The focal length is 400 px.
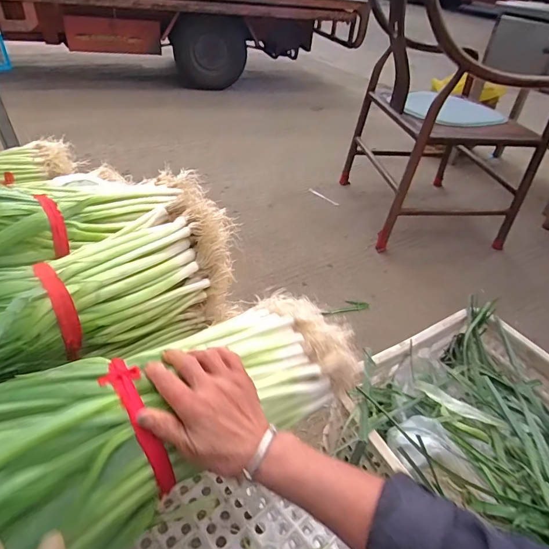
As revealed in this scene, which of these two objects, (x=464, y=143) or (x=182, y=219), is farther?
(x=464, y=143)

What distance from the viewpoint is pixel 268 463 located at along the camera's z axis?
351 mm

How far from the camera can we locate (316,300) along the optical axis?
1.304 meters

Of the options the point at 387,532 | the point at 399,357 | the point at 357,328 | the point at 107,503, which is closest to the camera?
the point at 387,532

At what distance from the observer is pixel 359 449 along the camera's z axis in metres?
0.658

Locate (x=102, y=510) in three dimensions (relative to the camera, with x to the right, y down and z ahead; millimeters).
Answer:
(-147, 201, 343)

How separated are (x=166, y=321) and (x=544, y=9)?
8.036ft

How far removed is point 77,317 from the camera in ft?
1.610

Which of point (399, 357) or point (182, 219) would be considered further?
point (399, 357)

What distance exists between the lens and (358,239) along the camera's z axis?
1.620 metres

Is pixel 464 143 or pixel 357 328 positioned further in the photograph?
pixel 464 143

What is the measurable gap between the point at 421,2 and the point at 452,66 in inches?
7.80

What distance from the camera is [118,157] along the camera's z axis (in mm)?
2022

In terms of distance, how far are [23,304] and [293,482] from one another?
337mm

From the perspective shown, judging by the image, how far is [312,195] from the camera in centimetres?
185.6

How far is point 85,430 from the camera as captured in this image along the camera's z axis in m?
0.349

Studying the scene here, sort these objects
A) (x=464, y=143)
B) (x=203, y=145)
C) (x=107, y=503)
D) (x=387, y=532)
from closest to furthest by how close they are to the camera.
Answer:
(x=387, y=532) → (x=107, y=503) → (x=464, y=143) → (x=203, y=145)

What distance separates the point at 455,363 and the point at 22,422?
29.99 inches

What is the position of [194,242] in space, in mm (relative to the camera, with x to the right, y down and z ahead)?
(-117, -46, 580)

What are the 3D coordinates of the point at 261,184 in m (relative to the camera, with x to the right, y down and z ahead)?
(-0.063, -0.436, 1.915)

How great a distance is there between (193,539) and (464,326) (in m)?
0.649

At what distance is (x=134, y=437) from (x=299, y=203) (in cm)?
152.5

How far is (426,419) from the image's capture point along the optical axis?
2.173ft
